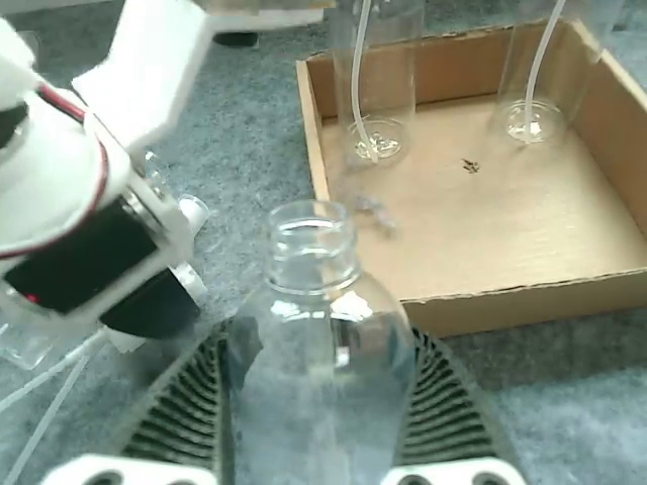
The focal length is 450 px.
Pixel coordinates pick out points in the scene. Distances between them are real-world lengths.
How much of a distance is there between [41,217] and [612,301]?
200mm

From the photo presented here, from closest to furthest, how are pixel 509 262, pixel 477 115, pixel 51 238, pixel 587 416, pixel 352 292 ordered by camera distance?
pixel 352 292 → pixel 51 238 → pixel 587 416 → pixel 509 262 → pixel 477 115

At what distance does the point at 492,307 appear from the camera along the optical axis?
0.554 feet

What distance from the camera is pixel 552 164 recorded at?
240mm

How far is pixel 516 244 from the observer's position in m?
0.213

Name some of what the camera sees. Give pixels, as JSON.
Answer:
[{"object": "clear bottle", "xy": [315, 293]}, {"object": "box", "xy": [460, 288]}]

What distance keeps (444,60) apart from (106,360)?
0.744 ft

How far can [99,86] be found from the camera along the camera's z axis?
150 mm

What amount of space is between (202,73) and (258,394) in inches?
10.74

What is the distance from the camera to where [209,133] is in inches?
10.96

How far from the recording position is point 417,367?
4.18 inches

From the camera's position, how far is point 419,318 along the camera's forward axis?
17.1 centimetres

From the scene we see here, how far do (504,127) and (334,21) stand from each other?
0.368 ft

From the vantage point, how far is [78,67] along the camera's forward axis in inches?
13.10

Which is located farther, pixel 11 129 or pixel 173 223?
pixel 173 223

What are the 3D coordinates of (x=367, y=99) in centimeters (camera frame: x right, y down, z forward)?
(1.6, -7.1, 22.5)

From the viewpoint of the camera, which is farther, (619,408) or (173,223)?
(619,408)

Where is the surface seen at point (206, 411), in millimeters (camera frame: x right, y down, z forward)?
(-26, 34, 91)
